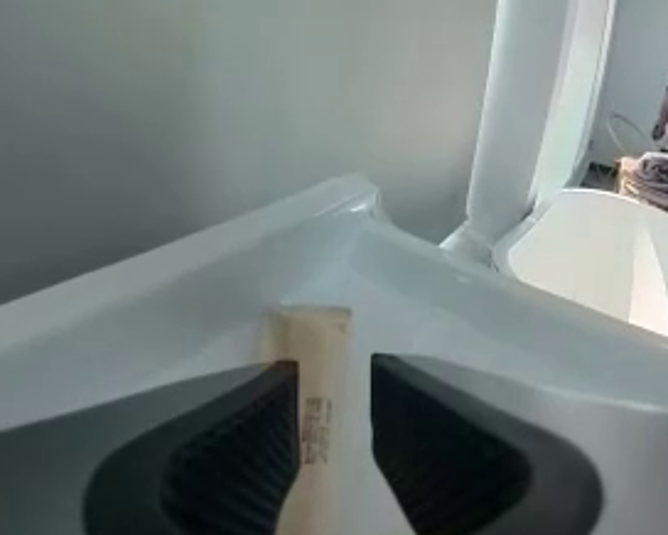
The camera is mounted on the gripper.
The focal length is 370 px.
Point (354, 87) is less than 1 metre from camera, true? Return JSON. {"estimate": true}
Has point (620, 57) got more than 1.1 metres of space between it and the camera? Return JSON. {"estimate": true}
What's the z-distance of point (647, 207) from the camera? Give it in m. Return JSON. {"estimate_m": 1.20}
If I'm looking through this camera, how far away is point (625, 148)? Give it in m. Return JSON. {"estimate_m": 2.32}
